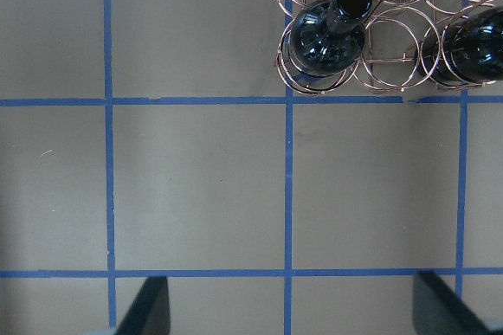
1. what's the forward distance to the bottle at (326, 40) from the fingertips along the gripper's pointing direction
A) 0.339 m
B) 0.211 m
B)
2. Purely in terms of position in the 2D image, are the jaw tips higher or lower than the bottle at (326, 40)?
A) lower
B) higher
A)
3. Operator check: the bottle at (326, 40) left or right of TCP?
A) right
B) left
A)
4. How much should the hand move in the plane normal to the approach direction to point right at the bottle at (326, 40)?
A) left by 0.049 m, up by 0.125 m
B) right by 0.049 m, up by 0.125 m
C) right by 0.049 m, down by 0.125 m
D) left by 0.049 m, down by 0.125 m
B)
